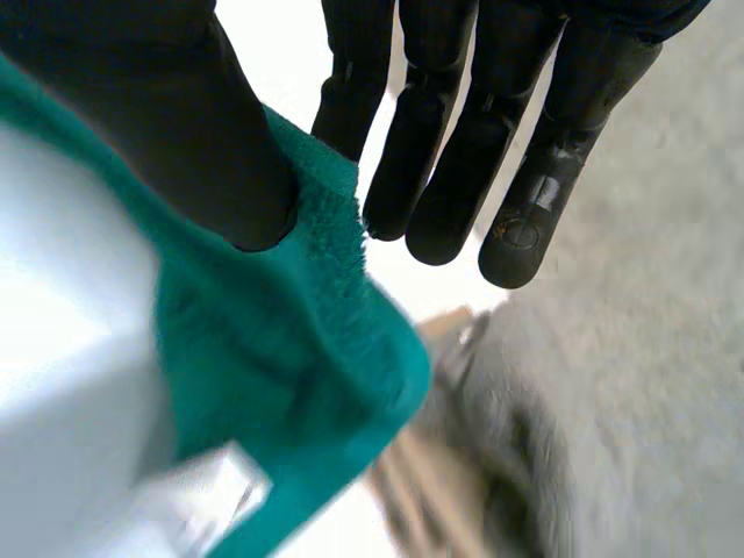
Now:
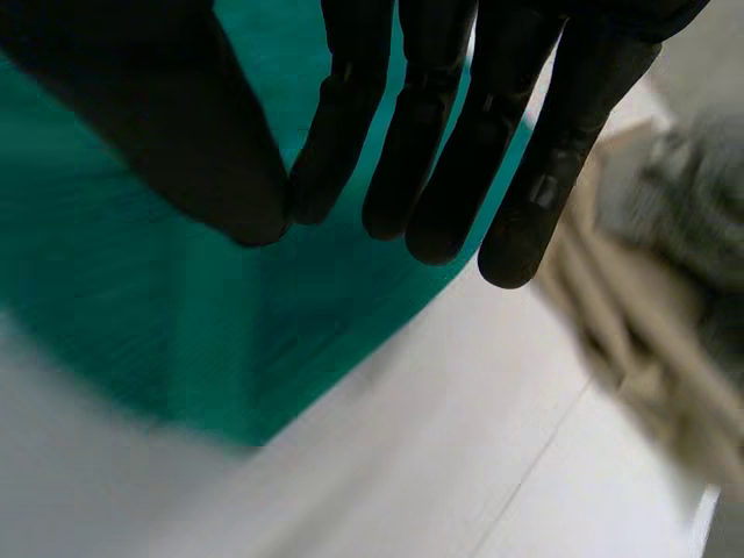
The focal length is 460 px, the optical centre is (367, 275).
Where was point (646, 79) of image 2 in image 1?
hidden
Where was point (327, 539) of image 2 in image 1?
out of view
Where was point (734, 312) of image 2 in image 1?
[511, 499]
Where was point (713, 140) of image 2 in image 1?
[478, 362]
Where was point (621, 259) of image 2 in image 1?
[419, 450]
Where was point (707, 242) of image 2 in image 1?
[480, 444]
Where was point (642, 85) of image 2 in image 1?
hidden
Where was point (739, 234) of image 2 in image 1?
[498, 445]
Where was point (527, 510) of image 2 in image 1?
out of view
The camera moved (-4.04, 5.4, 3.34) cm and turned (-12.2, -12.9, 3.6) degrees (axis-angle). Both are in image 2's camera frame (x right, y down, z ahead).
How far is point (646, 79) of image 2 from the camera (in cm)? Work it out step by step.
Match in image 1: hidden, so can't triangulate
Estimated depth ~ 56.7 cm
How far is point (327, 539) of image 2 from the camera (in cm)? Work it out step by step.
Match in image 1: out of view, so can't triangulate
Estimated depth ~ 16.7 cm
